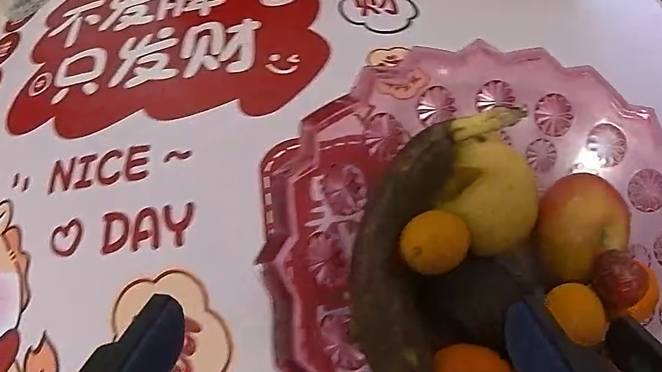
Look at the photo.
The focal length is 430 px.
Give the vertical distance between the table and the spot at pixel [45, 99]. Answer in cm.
0.0 cm.
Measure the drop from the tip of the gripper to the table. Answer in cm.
11.8 cm.
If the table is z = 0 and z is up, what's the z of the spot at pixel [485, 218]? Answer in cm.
6.3 cm.
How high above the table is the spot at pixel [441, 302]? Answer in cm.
4.9 cm.
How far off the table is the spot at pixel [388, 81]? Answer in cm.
6.4 cm.
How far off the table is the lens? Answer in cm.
24.8 cm.
